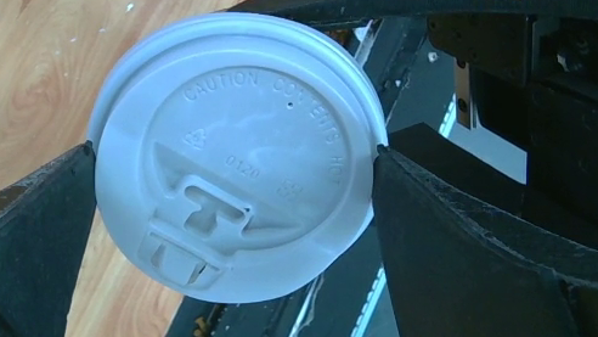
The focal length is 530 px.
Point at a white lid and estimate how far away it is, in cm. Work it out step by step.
Pixel: (238, 132)
Edges: (205, 300), (261, 14)
Span in pixels = √((261 − 205)² + (300 − 14)²) = 291 px
Real span ≈ 8.6 cm
Depth = focal length × real span / span in pixels = 530 × 8.6 / 291 = 15.7 cm
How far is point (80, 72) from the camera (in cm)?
37.2
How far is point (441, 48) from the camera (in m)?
0.201
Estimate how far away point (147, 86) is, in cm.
13.8
